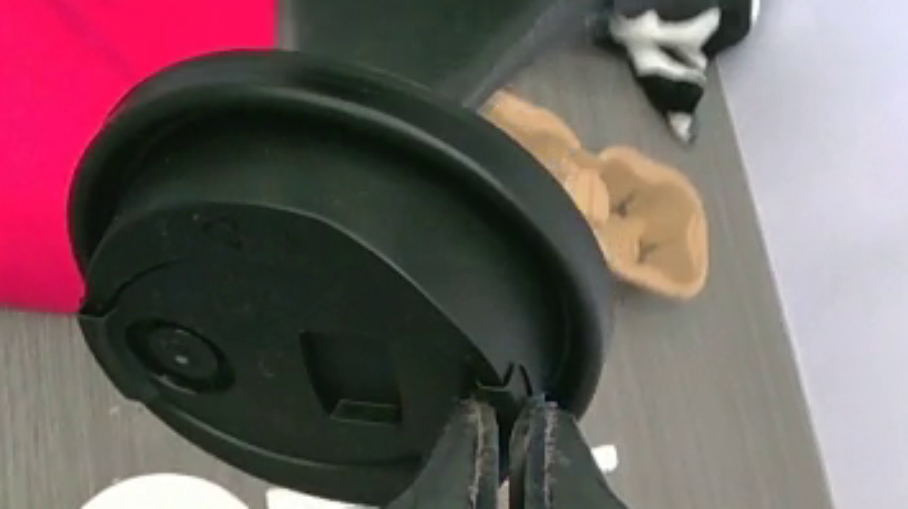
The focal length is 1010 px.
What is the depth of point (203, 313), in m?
0.145
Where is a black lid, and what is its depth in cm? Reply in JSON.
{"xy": [320, 254], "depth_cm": 13.1}
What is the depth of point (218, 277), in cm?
13.9
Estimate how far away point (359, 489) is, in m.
0.167
